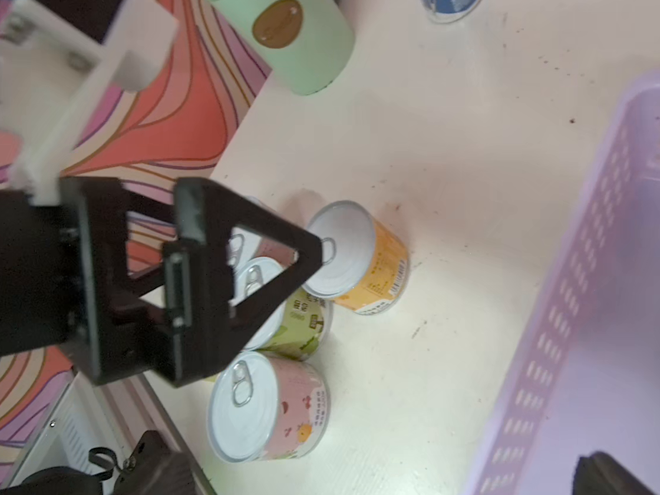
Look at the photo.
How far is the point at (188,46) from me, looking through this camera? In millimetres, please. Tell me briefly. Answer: Relative to the camera, the point at (188,46) sits at a depth of 561 mm.
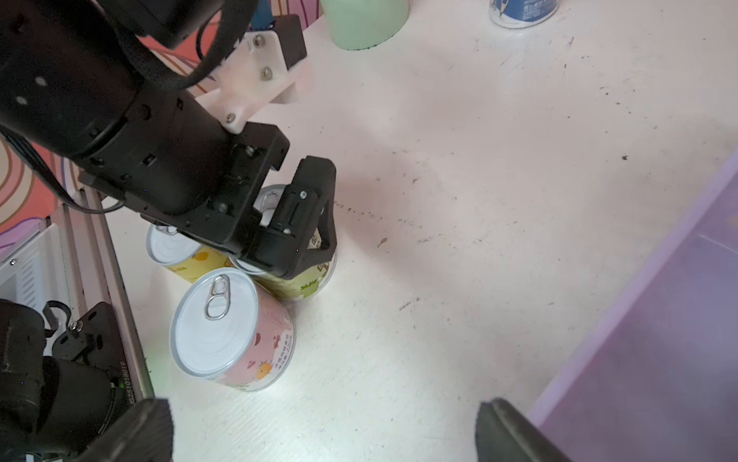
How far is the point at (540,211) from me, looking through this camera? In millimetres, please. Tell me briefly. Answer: Relative to the camera, the point at (540,211) sits at a depth of 294 mm.
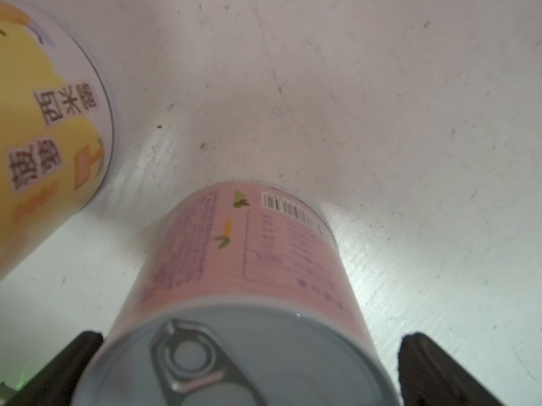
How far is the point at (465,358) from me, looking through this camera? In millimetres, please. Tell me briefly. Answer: Relative to the camera, the point at (465,358) sits at a depth of 161 mm.
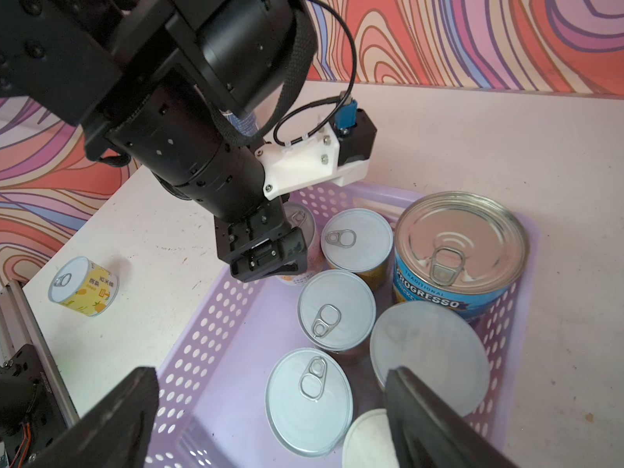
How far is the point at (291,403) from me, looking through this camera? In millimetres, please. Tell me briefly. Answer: Relative to the camera, the point at (291,403) sits at a depth of 229 mm.
